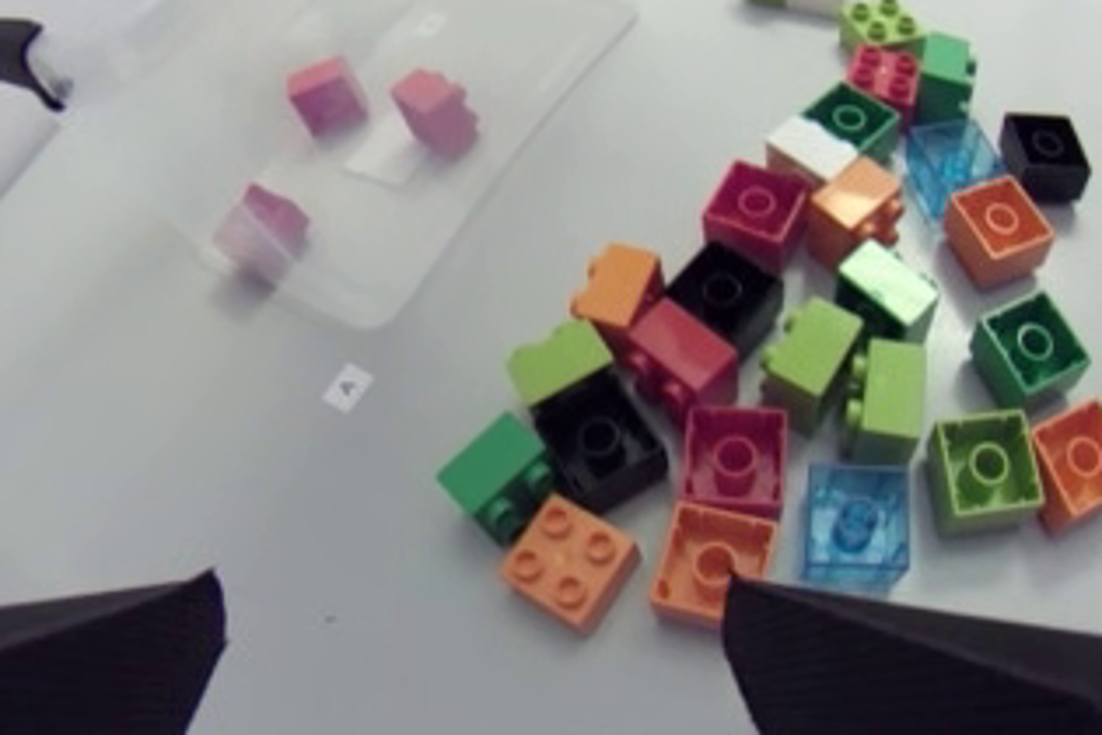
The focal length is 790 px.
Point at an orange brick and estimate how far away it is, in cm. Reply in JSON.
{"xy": [568, 561], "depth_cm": 23.4}
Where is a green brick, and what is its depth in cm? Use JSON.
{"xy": [1030, 351], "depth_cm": 22.3}
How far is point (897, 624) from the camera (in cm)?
6.8
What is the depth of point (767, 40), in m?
0.339
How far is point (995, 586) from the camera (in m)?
0.204
